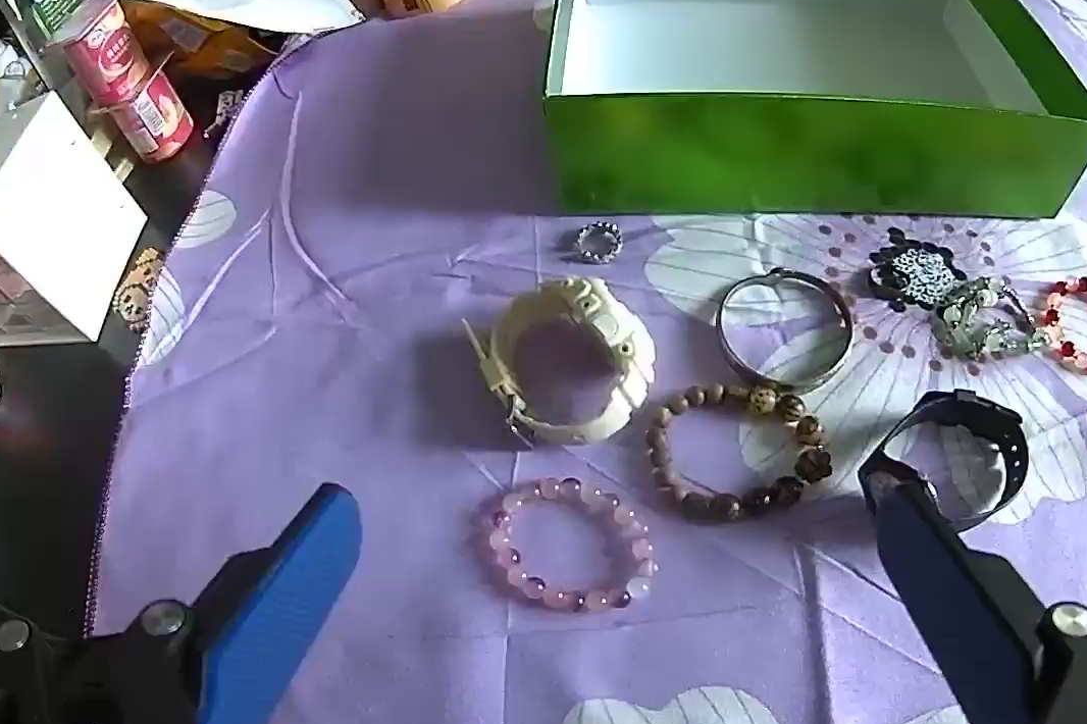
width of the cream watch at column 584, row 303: 61 mm
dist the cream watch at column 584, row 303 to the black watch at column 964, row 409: 158 mm
